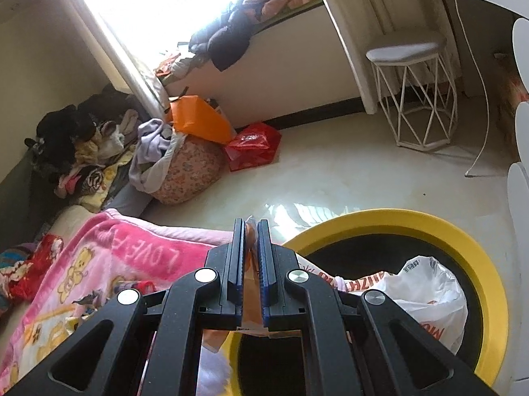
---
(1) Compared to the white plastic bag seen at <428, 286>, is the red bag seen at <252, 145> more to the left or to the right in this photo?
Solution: Left
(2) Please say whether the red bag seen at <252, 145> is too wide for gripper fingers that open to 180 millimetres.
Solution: Yes
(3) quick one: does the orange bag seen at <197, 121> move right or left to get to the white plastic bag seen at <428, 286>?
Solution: Right
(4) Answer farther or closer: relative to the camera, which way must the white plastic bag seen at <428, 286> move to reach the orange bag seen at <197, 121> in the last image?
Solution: Farther
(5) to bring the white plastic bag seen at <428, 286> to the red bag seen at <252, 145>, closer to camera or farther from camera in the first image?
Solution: Farther
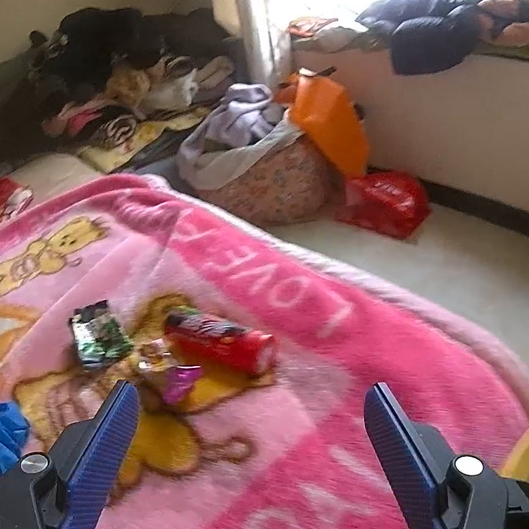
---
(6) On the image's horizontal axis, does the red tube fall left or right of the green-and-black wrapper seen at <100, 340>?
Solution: Right
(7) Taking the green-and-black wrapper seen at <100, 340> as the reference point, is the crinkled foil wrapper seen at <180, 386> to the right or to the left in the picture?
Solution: Right
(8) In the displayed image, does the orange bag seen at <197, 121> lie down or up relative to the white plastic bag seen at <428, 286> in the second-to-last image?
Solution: Up
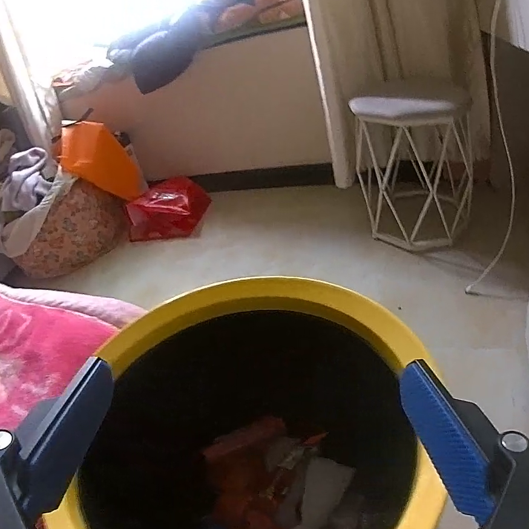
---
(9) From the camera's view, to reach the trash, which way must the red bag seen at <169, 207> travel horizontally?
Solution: Right
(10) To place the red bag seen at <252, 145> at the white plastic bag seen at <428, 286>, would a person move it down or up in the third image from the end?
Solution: Down
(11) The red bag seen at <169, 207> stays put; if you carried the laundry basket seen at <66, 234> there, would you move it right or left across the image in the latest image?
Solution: Right
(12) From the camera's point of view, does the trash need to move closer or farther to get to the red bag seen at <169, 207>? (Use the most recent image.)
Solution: Farther
